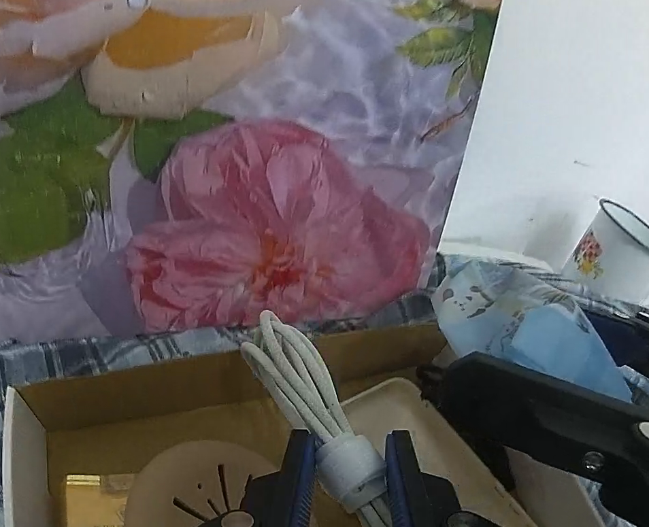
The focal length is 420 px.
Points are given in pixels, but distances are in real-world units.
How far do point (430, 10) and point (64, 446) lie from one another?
27.4 cm

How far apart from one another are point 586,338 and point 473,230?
31.6cm

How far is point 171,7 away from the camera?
0.151m

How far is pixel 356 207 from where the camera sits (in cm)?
22.9

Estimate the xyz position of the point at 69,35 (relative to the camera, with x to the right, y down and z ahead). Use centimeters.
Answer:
(-11.1, -10.5, 13.9)

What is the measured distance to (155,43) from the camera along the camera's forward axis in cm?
15.7

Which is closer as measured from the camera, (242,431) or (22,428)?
(22,428)

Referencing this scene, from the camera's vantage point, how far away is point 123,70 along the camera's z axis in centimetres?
15.7

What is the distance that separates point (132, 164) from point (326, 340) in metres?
0.124

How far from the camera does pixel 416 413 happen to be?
0.687 feet

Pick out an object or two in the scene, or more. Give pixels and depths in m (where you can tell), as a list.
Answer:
- round beige disc [188, 488]: 0.124 m
- floral panel [215, 100]: 0.179 m
- enamel mug [620, 253]: 0.323 m
- bundled white cable [313, 413]
- open cardboard box [31, 413]: 0.139 m

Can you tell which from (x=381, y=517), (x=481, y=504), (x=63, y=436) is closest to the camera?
(x=381, y=517)

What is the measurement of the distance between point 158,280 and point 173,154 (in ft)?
0.219

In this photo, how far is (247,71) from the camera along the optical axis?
177mm

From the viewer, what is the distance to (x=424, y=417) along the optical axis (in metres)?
0.209

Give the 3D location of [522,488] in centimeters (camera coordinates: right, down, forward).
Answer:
(10.5, 11.6, 18.0)

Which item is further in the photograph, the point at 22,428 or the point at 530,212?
the point at 530,212

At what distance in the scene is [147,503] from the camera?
0.111 metres
